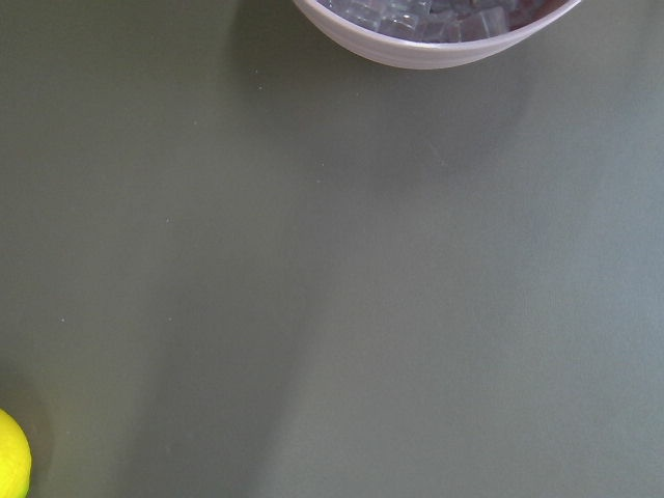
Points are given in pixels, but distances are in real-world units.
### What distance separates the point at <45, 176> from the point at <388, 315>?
9.6 inches

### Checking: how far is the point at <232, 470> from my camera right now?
12.1 inches

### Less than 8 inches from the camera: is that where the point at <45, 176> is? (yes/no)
No

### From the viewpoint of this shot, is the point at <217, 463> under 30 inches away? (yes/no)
Yes

